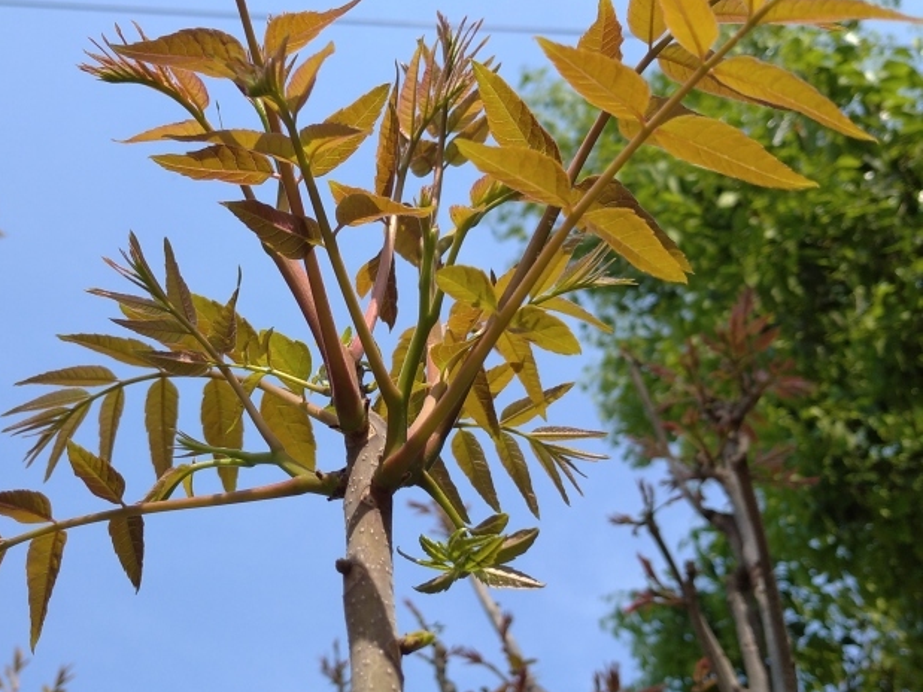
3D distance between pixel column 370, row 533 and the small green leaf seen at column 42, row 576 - 177 millimetres
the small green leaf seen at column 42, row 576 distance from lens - 768 millimetres
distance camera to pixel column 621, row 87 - 720 millimetres
